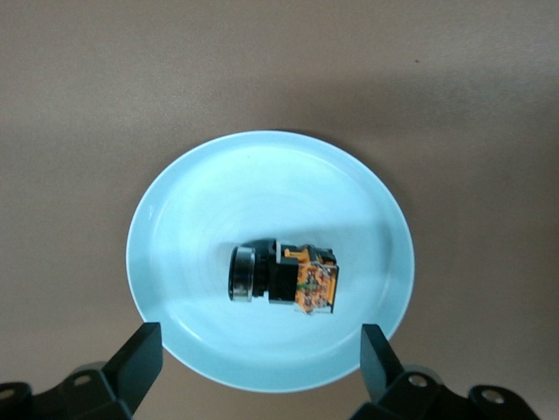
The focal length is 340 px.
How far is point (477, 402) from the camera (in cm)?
9.4
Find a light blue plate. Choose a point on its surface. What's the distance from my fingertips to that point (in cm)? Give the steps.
Where the fingertips would meet: at (261, 342), depth ≈ 16.4 cm
Light blue plate: at (243, 187), depth ≈ 21.5 cm
Ahead = object depth - fingertip depth = 21.5 - 16.4 = 5.1 cm
Right of the fingertips ≈ -1.4 cm
Down from the fingertips ≈ -7.9 cm
Distance = √(ahead² + right² + down²) = √(5.1² + (-1.4)² + (-7.9)²) = 9.5 cm
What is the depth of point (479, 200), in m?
0.219
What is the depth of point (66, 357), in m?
0.266
